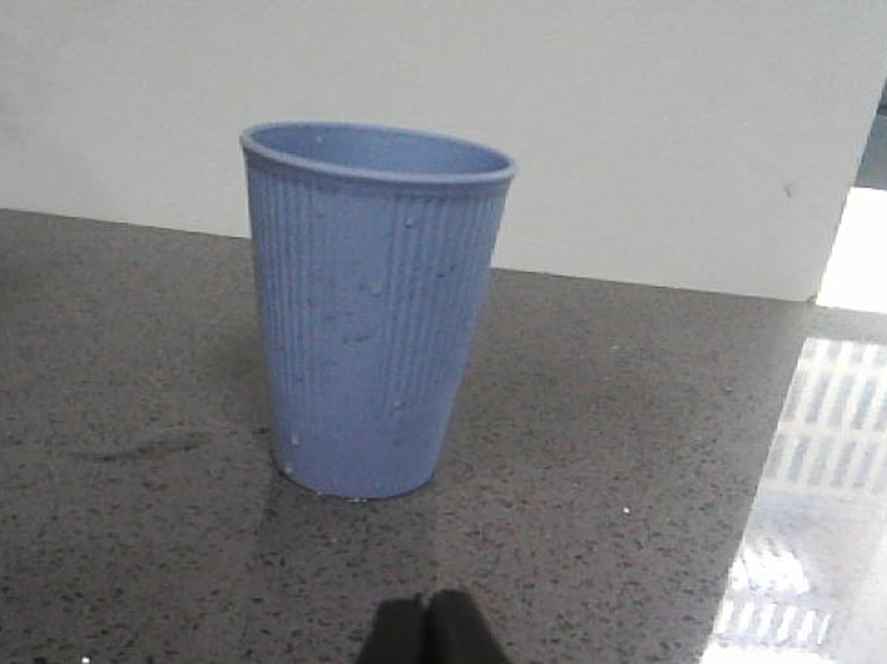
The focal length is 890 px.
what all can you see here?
there's a blue ribbed cup with water drops on it, a speckled dark countertop, a white wall or panel behind it, and a dark gripper tip at the bottom edge.
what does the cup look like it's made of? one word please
plastic
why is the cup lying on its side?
it isn't on its side, the cup is standing upright.
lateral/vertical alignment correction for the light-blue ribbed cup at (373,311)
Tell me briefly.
Slide 1.6 cm to the left and 1.1 cm up.
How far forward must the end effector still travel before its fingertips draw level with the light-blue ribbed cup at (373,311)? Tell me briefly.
The light-blue ribbed cup at (373,311) is 14.7 cm ahead.
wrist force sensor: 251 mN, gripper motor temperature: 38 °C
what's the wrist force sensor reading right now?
the wrist force sensor reads 251 mN.
